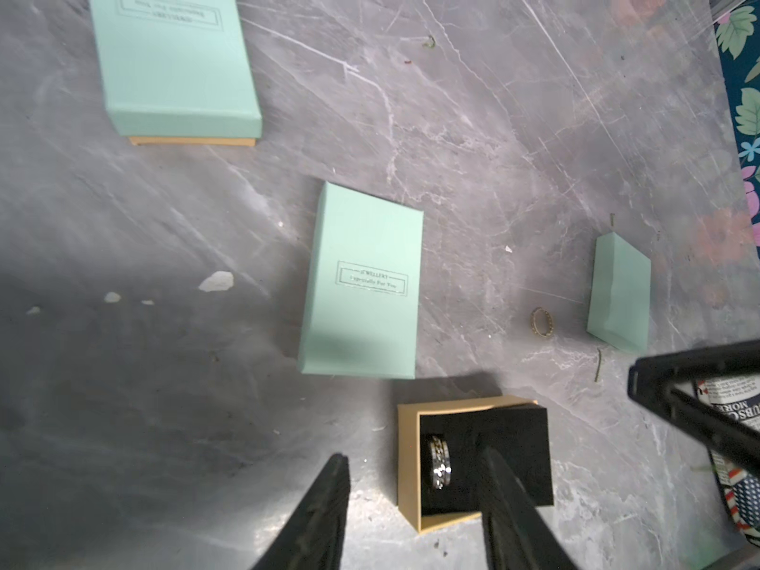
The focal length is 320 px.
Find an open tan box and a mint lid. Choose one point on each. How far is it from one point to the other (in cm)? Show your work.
Open tan box: at (407, 493), depth ≈ 15.3 cm
Mint lid: at (619, 296), depth ≈ 24.9 cm
Gap across the image ≈ 18.2 cm
Depth gap = 24.9 − 15.3 = 9.6 cm
Distance = √(gap across the image² + depth gap²) = √(18.2² + 9.6²) = 20.6 cm
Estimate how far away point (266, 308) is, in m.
0.150
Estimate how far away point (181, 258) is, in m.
0.138
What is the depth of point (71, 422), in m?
0.115
